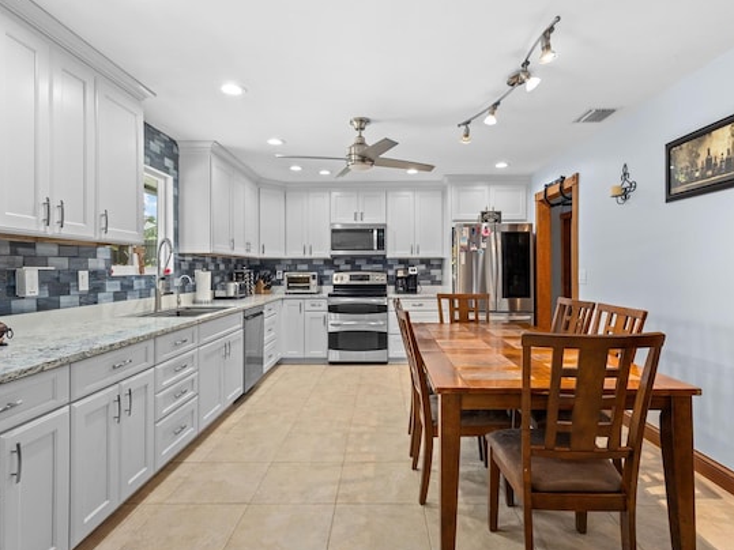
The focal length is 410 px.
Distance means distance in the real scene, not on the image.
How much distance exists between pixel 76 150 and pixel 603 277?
377cm

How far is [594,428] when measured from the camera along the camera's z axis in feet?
4.44

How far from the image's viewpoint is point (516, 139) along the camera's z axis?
12.0ft

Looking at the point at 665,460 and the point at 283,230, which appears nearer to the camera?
the point at 665,460

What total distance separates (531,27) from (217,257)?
12.3 feet

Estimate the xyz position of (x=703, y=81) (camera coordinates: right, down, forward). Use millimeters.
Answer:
(1965, -1134, 2340)

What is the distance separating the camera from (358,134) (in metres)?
3.29

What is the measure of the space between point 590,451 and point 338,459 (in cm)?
160

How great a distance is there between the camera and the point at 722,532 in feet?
5.96

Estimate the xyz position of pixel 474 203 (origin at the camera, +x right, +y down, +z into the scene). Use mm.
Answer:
(1350, -896, 5095)

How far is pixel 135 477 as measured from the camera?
2046 mm

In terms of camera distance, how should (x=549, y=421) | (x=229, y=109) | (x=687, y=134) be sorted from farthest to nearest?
(x=229, y=109) > (x=687, y=134) > (x=549, y=421)

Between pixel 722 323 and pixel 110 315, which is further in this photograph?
pixel 110 315

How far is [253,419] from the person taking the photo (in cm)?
323

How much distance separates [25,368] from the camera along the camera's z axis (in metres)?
1.37

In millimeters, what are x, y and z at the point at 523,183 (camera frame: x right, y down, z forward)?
(1966, -1153, 5087)

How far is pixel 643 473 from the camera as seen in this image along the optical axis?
7.75 feet

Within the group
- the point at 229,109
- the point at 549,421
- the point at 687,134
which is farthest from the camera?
the point at 229,109

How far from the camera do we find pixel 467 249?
4886mm

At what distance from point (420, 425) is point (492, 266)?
295 cm

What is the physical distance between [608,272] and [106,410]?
3534 millimetres

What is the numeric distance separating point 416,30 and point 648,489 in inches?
105
